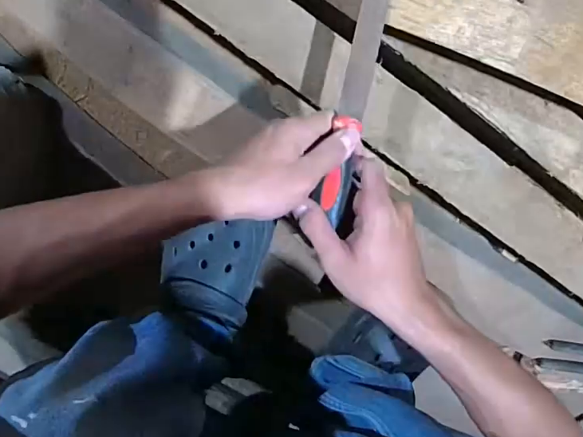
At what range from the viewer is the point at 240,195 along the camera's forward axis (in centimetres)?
34.8

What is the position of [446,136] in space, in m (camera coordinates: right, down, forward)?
(0.152, -0.078, 0.460)

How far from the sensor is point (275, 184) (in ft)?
1.148

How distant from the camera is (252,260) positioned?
500mm

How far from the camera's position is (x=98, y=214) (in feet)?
0.992

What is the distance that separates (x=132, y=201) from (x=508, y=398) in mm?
315

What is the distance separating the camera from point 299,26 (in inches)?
16.78

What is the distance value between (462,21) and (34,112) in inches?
17.31

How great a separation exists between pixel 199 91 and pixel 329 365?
31.7cm

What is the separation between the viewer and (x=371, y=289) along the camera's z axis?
35.6 cm

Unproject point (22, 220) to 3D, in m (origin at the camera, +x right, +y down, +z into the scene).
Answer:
(-0.173, 0.009, 0.283)

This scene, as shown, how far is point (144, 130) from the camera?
59.0cm

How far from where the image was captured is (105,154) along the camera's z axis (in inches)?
20.99

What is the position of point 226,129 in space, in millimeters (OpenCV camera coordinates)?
(-62, -84, 460)

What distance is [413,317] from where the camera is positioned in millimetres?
354
